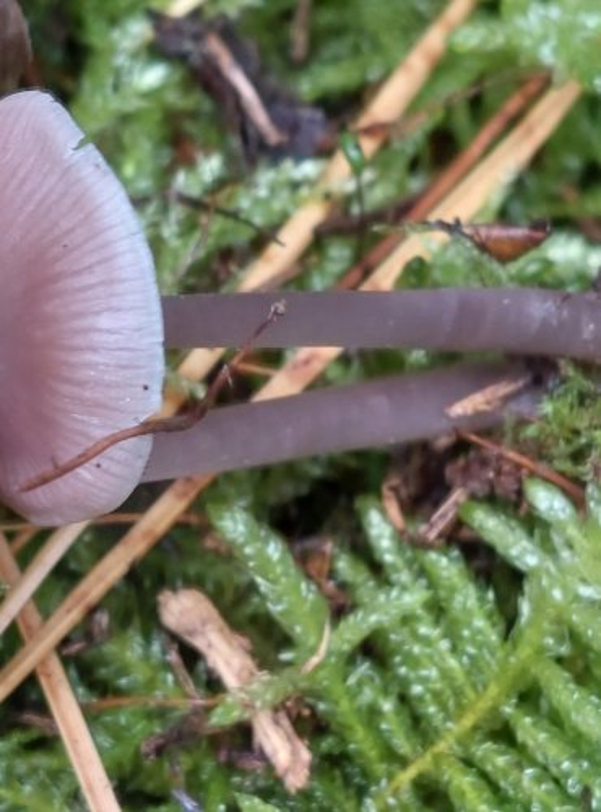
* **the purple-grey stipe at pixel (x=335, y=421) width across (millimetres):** 5
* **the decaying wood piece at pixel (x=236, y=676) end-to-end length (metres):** 0.017
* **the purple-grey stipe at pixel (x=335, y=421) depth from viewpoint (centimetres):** 13.4
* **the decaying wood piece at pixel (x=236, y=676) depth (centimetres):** 13.3
